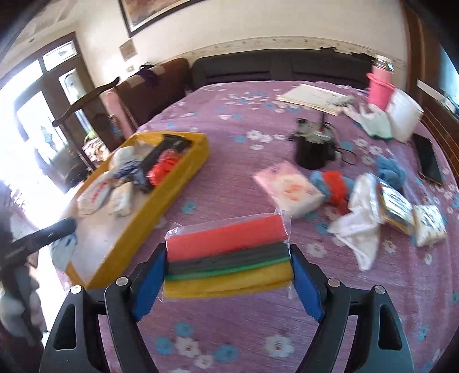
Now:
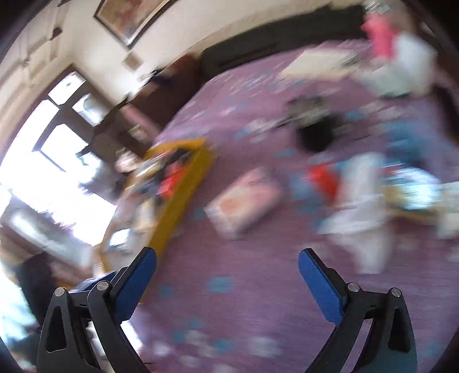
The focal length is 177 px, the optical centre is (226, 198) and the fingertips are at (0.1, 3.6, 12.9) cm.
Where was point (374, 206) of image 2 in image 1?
[369, 213]
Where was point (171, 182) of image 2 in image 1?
[161, 169]
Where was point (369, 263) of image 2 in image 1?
[361, 260]
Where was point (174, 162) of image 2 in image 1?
[166, 150]
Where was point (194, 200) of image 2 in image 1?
[181, 194]
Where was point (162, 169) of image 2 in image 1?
[152, 154]
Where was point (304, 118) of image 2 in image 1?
[312, 136]
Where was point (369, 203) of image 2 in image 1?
[366, 211]
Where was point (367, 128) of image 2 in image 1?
[356, 158]
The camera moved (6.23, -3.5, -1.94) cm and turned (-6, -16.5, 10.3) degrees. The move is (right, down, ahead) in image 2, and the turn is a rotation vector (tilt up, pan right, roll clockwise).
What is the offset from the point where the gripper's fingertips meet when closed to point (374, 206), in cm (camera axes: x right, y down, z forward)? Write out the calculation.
Match in image 1: (369, 213)
Lens distortion: too large to triangulate
Depth by eye ≈ 11.0 cm
Right of the camera ≈ 12.4 cm
Down from the camera ≈ 0.7 cm
From the fingertips = (right, down, depth) - fingertips = (12.4, 0.7, 11.0) - (0.1, 3.6, 12.9) = (12.3, -2.9, -1.9) cm
Between the fingers? no
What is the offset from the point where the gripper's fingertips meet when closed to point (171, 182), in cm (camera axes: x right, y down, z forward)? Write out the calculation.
Match in image 1: (161, 169)
Lens distortion: small
Without the rotation = (161, 169) rotated by (6, 16.5, -10.3) degrees = (208, 159)
Disparity in x = 208 - 171 = 37 px
Pixels from centre = 208 - 226 = -18 px
Depth = (focal length · move right - pixels from centre · move ahead) / disparity = (177 · 6.23 - (-18) · (-1.94)) / 37 = (1102.71 - 34.92) / 37 = 1067.79 / 37 = 28.9 cm
Right of the camera ≈ -9.3 cm
Down from the camera ≈ -2.6 cm
From the fingertips = (right, down, depth) - fingertips = (-9.3, -2.6, 28.9) - (0.1, 3.6, 12.9) = (-9.4, -6.2, 16.0) cm
Between the fingers? no
